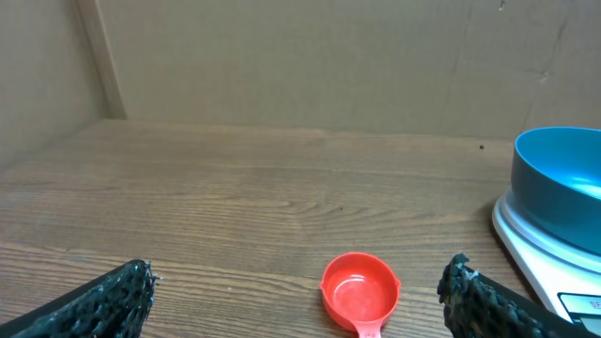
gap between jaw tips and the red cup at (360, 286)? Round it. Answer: approx. 8 in
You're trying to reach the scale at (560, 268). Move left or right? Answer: right
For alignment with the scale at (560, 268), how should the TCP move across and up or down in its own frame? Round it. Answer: right: 9 in / down: 5 in
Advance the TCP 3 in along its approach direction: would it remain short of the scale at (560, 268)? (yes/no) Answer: yes
